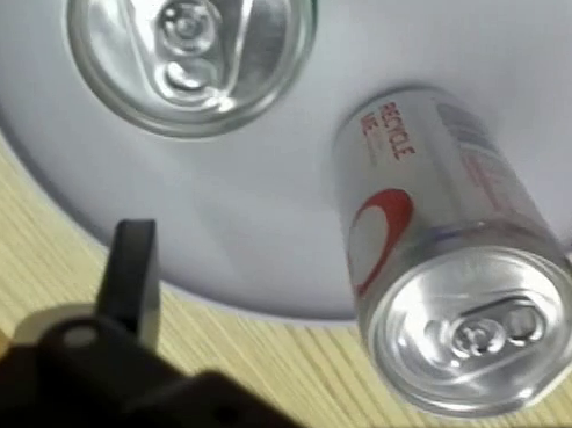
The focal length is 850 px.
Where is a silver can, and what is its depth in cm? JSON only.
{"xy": [458, 265], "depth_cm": 20.6}
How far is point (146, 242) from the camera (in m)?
0.147
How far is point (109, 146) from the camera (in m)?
0.303
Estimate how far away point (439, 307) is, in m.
0.210
